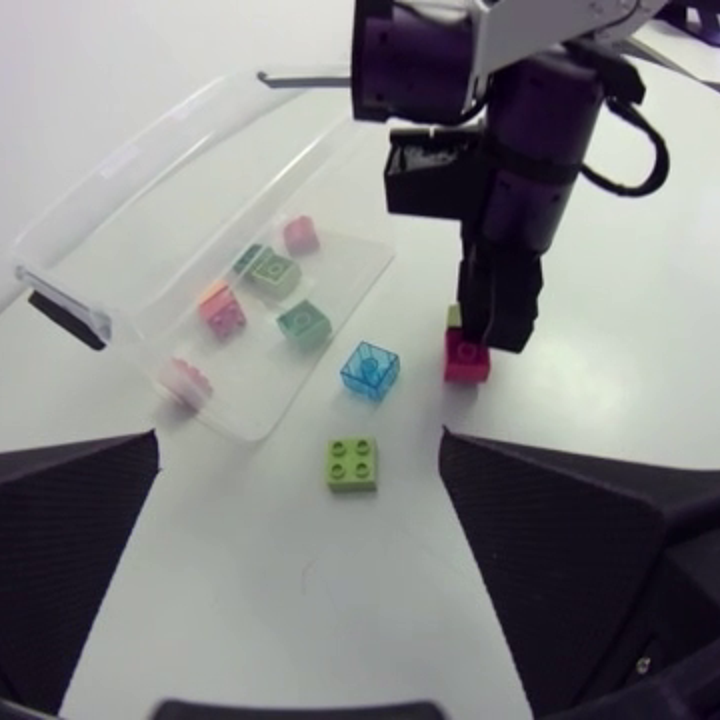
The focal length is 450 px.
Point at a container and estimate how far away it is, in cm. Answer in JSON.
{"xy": [163, 253], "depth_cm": 40.7}
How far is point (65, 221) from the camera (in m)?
0.304
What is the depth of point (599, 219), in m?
0.379
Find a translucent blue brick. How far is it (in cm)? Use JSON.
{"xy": [371, 369], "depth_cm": 32.4}
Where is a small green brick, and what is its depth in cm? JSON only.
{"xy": [353, 451], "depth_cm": 28.8}
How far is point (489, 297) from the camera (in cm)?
23.5
